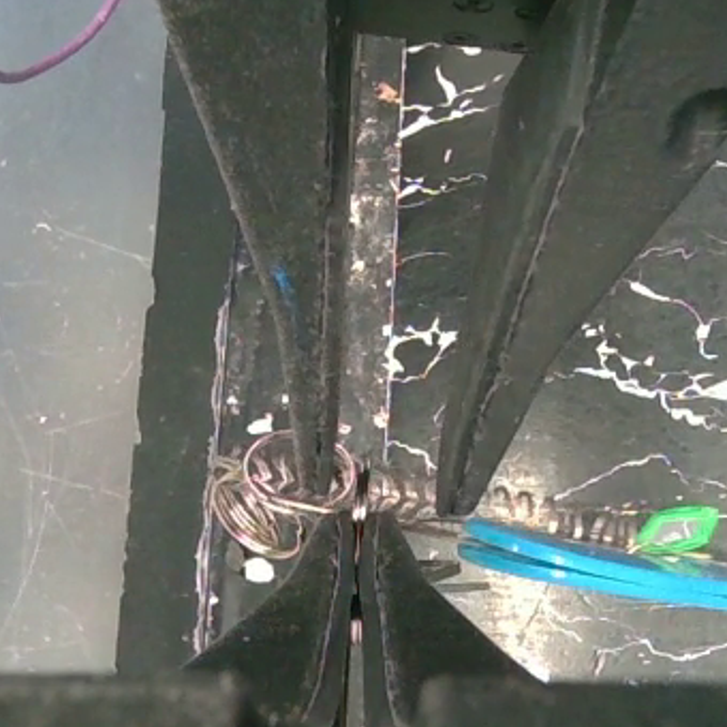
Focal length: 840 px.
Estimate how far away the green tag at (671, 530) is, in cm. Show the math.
Actual size: about 3.1 cm
Opposite edges: (641, 532), (716, 528)
Size in the image = sqrt((716 - 641)^2 + (532 - 528)^2) = 75 px
Depth = focal length * actual size / size in the image = 840 * 3.1 / 75 = 34.7 cm
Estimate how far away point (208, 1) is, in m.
0.08
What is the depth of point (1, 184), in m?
0.56
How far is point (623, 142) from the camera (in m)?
0.09
